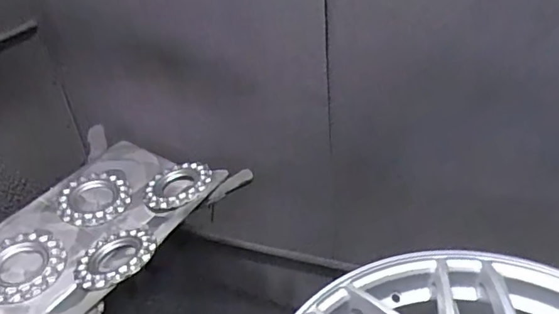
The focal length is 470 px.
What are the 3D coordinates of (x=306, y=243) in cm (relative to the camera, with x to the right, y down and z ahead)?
(8.4, 26.9, 144.1)

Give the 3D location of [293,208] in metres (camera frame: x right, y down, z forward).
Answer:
(0.042, 0.153, 1.380)

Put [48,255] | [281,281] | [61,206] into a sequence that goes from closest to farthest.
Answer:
[48,255], [61,206], [281,281]

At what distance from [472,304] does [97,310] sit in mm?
616

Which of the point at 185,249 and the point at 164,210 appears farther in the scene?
the point at 185,249

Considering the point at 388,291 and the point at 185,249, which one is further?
the point at 185,249

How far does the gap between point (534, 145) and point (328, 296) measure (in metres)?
0.813

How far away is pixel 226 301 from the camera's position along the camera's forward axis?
1.589 meters

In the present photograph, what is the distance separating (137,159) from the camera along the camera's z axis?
1208mm

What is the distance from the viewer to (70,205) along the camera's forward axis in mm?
1060

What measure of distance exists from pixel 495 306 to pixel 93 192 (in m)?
0.889

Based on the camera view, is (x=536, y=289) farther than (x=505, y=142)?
No

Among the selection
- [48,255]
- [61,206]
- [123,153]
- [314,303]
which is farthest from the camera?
[123,153]

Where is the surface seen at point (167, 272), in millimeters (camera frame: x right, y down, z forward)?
(-378, 389, 1572)

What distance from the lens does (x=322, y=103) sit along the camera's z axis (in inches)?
46.76

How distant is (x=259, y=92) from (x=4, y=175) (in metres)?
0.750

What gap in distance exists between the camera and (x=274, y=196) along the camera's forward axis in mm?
1360

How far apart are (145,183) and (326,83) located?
1.638 feet

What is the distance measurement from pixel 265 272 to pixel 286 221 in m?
0.226

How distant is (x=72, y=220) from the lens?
1043mm

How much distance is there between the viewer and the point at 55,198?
3.494ft

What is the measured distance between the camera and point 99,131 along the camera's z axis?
1.204 m

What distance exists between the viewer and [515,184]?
1.202 metres
